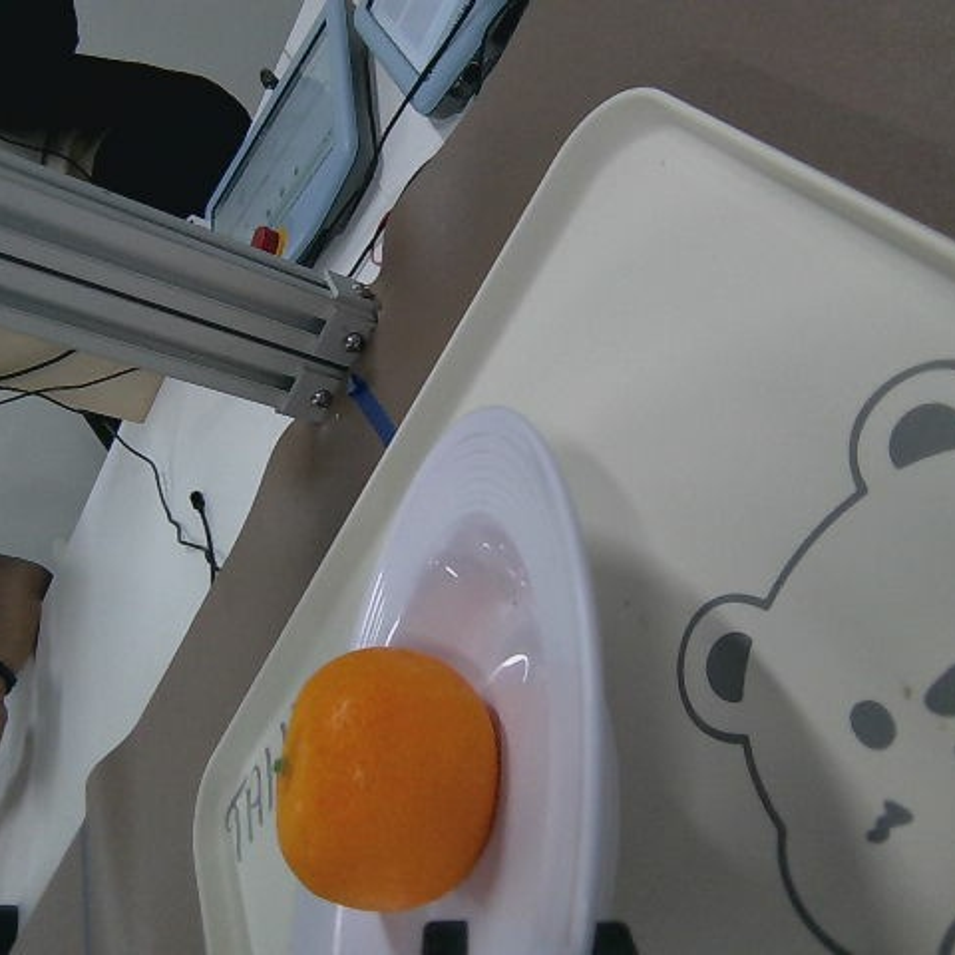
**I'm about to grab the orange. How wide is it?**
about 4.6 cm

